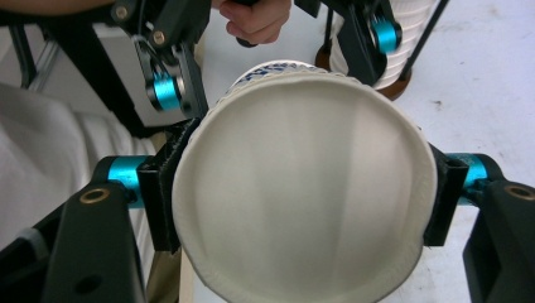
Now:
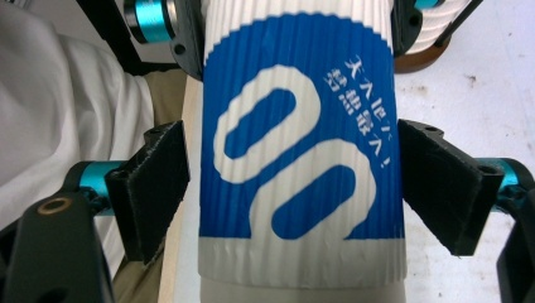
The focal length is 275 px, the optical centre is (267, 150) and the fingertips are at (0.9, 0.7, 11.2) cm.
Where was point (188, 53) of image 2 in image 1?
[193, 109]
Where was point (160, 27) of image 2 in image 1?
[173, 97]
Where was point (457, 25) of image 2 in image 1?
[413, 61]
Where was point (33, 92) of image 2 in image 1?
[54, 164]
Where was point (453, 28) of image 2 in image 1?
[411, 64]
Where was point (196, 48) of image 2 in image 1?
[199, 105]
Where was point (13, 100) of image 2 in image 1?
[38, 172]
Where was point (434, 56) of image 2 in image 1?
[400, 88]
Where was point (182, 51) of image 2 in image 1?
[188, 109]
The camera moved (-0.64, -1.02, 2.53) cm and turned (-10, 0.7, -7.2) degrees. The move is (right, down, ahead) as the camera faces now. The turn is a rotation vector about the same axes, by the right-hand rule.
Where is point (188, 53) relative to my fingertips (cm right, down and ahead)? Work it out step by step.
Same point in image 1: (193, 109)
Lens distortion: small
Corrected for the turn = (193, 109) rotated by (10, -0.7, 7.2) degrees = (195, 48)
Disparity in x = 195 - 188 = 7 px, too small to triangulate
Estimated depth ≈ 9.4 cm
Right of the camera = (x - centre x) × depth / focal length = (188 - 267) × 9.4 / 275 = -2.7 cm
Down from the camera = (y - centre y) × depth / focal length = (53 - 150) × 9.4 / 275 = -3.3 cm
From the fingertips = (right, down, depth) - fingertips = (-2.7, -3.3, 9.4) - (0.9, 0.7, 11.2) = (-3.6, -4.0, -1.8) cm
Between the fingers? no
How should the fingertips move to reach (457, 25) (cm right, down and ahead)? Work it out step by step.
Same point in image 1: (413, 61)
Lens distortion: small
Corrected for the turn = (413, 61) rotated by (10, -0.7, 7.2) degrees = (432, 26)
Disparity in x = 432 - 457 = -25 px
Pixels from centre = 432 - 267 = 165 px
Depth = (focal length × move right - pixels from centre × move ahead) / disparity = (275 × (-0.64) - 165 × 2.53) / (-25) = (-176 - 417.45) / (-25) = -593.45 / (-25) = 23.7 cm
Right of the camera ≈ 16.6 cm
Down from the camera ≈ -10.9 cm
From the fingertips = (right, down, depth) - fingertips = (16.6, -10.9, 23.7) - (0.9, 0.7, 11.2) = (15.7, -11.6, 12.5) cm
Between the fingers? no
